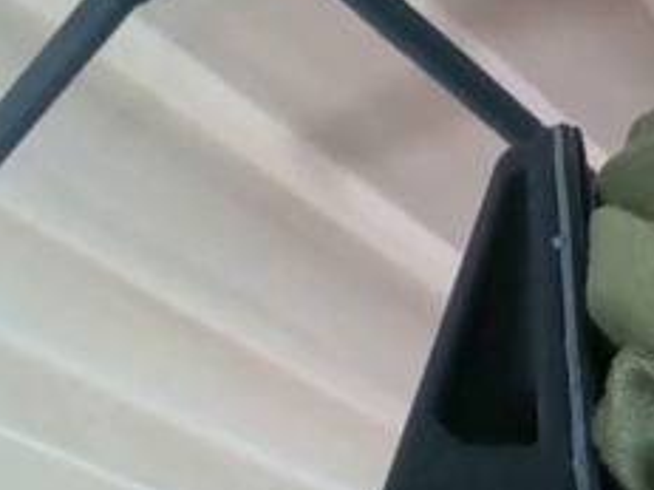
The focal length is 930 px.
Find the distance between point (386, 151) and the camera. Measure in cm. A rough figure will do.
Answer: 72
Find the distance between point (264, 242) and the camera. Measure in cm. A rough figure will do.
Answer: 81
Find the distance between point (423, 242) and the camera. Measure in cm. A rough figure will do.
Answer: 78
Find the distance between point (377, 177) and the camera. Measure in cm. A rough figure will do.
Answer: 74
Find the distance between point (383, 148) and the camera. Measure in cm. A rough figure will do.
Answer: 72
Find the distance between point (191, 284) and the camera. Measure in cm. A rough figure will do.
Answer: 86
